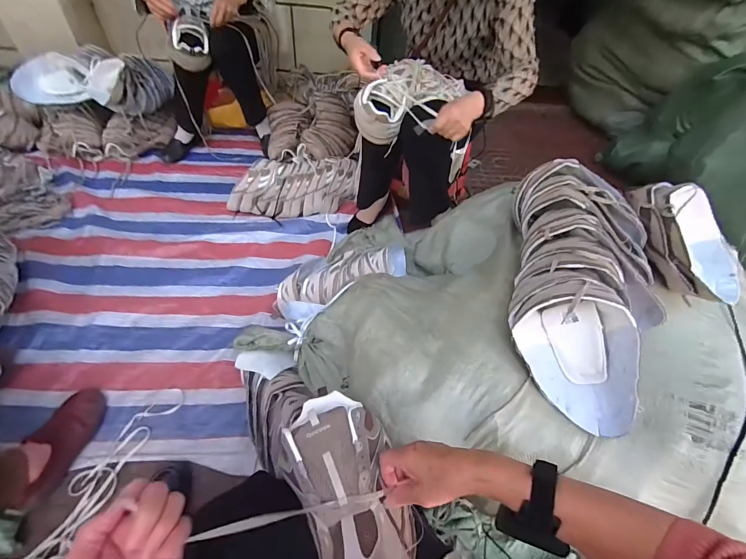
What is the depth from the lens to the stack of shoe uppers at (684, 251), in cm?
66.1
